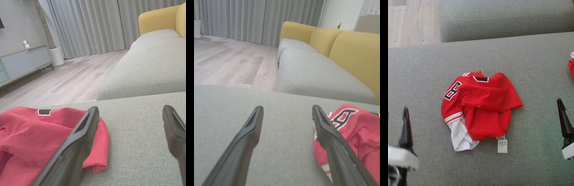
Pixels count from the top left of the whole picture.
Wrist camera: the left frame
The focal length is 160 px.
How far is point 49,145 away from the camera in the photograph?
9.50 inches

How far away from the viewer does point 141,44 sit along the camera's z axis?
54.08 inches

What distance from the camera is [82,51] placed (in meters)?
4.21

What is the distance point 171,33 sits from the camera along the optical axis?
5.958ft

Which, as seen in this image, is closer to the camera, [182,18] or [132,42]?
[182,18]

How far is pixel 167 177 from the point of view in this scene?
189 mm

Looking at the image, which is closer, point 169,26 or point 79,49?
point 169,26

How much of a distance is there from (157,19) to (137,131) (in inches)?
107.28

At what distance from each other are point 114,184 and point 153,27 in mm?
2841

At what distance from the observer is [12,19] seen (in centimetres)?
312.6

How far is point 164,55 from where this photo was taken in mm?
846

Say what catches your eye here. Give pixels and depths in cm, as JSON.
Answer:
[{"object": "garment", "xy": [28, 140], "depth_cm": 23.5}]

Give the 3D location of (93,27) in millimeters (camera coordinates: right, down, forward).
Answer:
(21, -1535, 3829)

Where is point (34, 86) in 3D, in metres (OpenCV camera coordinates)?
(-0.823, -0.092, 2.527)

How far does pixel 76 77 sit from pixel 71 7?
2.25 meters

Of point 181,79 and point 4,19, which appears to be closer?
point 181,79

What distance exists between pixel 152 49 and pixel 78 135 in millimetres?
1137

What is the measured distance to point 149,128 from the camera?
0.936 ft
